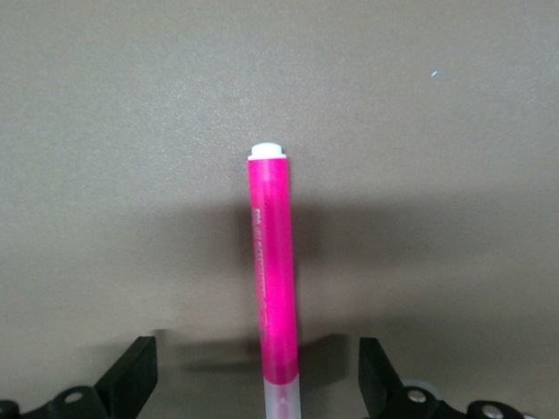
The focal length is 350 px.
Could you work out the distance between the marker seen at (276, 274) and the surface at (105, 81)? Measure in inches.
~4.0 in
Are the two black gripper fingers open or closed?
Open
What distance separates the marker seen at (276, 274) from the camera? Measure in inches.
~5.3 in
how about the surface at (330, 37), is it farther than 3.4 in from the camera
Write 1 for yes and 0 for no.
1
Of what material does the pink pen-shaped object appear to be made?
Plastic
Please report the distance between the lens and the surface at (105, 81). Measure in inches.
~5.5 in
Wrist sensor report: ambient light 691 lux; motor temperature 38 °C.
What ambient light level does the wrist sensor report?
The reported ambient light level is 691 lux.
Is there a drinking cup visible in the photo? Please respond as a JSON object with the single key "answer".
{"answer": "no"}
